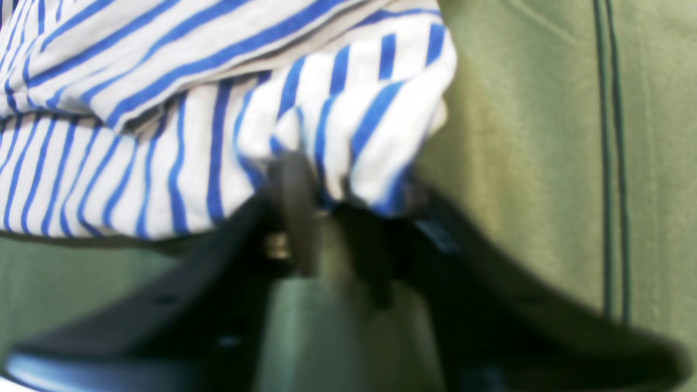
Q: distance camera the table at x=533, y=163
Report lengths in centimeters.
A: 11.3 centimeters.
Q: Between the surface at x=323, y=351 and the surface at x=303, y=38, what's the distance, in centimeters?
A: 12.3 centimeters.
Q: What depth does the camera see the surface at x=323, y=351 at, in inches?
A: 4.6 inches.
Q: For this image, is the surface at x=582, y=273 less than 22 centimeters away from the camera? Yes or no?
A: Yes.
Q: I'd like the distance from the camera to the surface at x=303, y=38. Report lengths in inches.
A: 4.6 inches.
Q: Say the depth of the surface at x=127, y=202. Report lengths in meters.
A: 0.126 meters.
